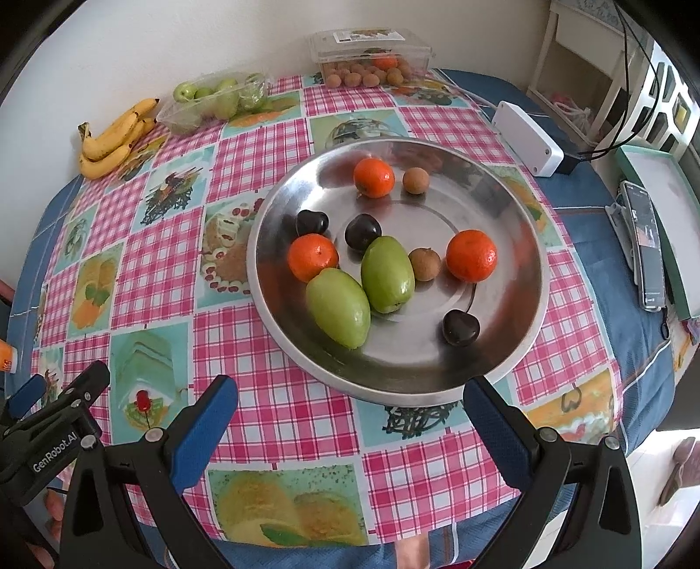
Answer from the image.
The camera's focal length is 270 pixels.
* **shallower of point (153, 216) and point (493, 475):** point (493, 475)
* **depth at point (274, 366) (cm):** 18.6
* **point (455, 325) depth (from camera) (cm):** 17.2
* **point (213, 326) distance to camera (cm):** 20.0
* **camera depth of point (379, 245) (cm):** 18.2
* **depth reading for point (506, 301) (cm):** 18.7
